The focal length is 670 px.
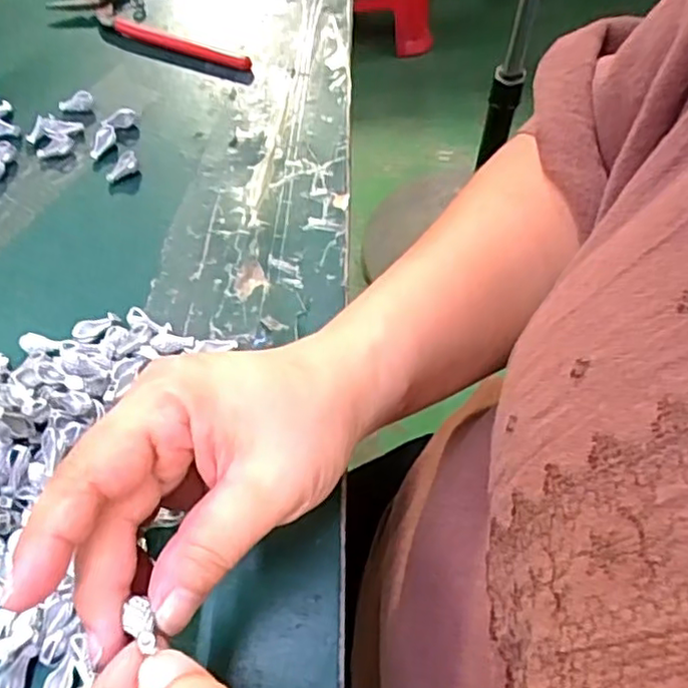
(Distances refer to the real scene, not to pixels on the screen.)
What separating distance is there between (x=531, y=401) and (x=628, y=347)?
3.9cm

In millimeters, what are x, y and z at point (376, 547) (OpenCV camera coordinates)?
(19, 119, 391)

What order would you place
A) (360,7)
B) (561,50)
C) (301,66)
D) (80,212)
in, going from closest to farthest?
(561,50) → (80,212) → (301,66) → (360,7)

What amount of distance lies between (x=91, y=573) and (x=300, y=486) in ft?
0.222

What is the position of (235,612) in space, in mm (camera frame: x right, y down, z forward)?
(-42, 104, 256)

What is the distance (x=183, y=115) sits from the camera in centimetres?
38.7

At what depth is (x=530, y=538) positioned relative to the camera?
0.648ft

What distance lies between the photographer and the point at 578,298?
0.695 ft

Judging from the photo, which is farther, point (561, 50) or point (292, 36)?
point (292, 36)

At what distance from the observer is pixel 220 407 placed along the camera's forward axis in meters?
0.205

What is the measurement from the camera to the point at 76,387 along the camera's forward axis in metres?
0.285

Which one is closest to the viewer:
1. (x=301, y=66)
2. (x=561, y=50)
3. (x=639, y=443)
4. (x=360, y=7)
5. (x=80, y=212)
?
(x=639, y=443)

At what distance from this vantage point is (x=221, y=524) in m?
0.203

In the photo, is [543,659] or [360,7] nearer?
[543,659]

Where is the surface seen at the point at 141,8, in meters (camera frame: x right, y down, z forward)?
(-0.131, -0.218, 0.431)

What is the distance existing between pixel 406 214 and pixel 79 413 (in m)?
1.008

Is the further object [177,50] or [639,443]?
[177,50]

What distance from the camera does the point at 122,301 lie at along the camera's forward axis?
12.79 inches

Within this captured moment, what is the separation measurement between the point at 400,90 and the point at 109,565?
4.630 ft

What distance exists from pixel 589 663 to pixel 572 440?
5.6 centimetres

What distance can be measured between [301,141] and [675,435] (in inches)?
10.62

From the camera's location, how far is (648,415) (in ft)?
0.559

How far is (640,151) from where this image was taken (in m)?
0.241
